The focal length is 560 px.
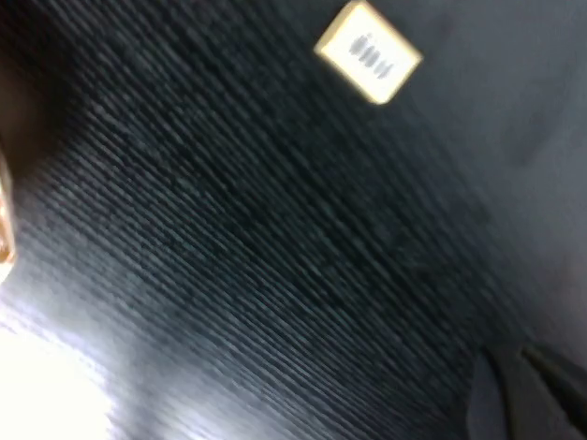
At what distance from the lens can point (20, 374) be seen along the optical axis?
0.775ft

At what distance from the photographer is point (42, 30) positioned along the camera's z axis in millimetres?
189

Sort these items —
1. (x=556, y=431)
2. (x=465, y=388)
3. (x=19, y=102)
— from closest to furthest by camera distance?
(x=556, y=431) < (x=19, y=102) < (x=465, y=388)

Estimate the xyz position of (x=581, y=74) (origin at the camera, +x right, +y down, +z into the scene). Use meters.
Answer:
(0.129, -0.065, 0.258)

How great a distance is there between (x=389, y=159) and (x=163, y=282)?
112 millimetres

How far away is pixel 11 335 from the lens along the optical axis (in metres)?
0.228

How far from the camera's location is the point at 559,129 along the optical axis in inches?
10.42

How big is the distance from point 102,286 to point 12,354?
4.6cm

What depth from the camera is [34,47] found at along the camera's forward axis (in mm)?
190

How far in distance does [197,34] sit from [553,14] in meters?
0.152

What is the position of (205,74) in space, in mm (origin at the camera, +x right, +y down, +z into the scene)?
(-33, -54, 211)

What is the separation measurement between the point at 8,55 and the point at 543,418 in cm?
18.8

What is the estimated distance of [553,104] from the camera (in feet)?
0.850

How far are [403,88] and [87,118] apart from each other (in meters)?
0.126

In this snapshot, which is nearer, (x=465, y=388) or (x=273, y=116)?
(x=273, y=116)

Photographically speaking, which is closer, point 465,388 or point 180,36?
point 180,36

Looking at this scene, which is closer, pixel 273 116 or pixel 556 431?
pixel 556 431

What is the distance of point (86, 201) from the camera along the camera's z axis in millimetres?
216

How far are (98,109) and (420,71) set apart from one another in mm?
129

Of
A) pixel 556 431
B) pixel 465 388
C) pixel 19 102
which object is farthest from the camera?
pixel 465 388

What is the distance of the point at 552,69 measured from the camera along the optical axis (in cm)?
25.3

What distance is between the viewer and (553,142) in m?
0.266

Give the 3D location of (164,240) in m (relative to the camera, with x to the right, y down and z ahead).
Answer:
(-0.053, 0.008, 0.232)
